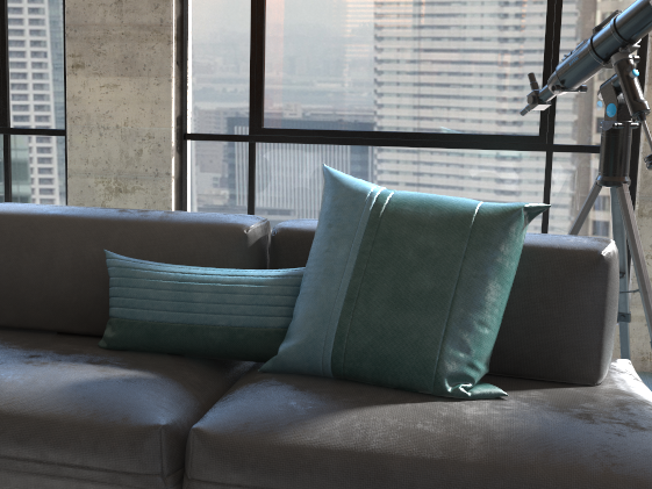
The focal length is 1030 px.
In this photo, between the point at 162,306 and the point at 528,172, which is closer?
the point at 162,306

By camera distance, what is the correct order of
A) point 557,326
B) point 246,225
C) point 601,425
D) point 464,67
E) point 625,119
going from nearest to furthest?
point 601,425 → point 557,326 → point 246,225 → point 625,119 → point 464,67

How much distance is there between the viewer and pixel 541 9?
3.85 meters

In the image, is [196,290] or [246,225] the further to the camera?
[246,225]

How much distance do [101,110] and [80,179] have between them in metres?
0.30

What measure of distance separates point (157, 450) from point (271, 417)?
9.4 inches

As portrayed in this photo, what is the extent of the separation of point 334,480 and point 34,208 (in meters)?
1.23

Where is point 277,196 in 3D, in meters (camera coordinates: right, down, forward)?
(-0.20, -0.19, 4.15)

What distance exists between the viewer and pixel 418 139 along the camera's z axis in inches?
157

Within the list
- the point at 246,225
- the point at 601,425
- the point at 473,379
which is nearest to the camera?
the point at 601,425

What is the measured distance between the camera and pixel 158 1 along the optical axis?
4055 millimetres

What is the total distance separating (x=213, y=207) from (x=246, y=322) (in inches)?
74.5

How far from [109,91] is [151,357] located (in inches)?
79.2

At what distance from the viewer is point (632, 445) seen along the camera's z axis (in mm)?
1946

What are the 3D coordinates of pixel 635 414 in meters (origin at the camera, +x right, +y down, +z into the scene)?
(0.62, 0.34, 2.12)

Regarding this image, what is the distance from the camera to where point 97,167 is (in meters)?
4.21

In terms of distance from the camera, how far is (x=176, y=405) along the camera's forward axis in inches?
84.9

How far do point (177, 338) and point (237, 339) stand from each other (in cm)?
15

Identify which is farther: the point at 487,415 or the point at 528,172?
the point at 528,172

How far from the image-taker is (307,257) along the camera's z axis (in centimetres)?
251

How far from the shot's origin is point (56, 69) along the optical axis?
4258mm

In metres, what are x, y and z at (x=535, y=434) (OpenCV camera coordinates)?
(0.39, 0.36, 1.97)

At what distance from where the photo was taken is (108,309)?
260cm
